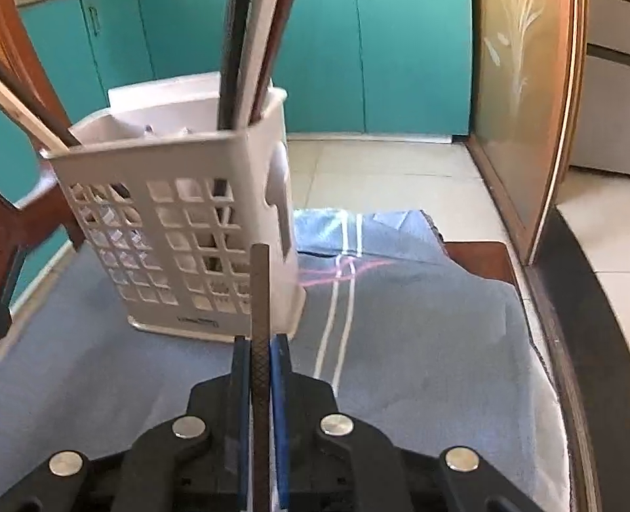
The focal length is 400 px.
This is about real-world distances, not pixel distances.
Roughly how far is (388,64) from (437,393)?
1.368m

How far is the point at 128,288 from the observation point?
271mm

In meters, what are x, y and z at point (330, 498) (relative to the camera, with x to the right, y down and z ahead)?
(0.004, 0.044, 0.065)

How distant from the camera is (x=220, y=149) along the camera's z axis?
0.181m

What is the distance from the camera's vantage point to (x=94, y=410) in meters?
0.228

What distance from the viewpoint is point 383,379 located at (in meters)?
0.240

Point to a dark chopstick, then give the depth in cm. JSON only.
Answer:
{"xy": [260, 306], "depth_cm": 12.1}

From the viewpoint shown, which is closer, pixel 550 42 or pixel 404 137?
pixel 550 42

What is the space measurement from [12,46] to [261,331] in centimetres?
34.4

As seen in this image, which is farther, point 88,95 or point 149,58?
point 149,58

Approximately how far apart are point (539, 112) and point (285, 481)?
102.6cm

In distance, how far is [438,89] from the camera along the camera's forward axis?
1.377 metres

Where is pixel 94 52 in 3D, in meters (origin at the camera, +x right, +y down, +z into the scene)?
(-0.692, -0.659, 1.040)

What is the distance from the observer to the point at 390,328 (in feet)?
0.877

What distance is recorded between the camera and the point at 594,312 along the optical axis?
81.9 cm

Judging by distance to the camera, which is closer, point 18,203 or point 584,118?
point 18,203

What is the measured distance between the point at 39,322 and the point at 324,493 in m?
0.301

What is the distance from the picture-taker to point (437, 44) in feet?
4.149
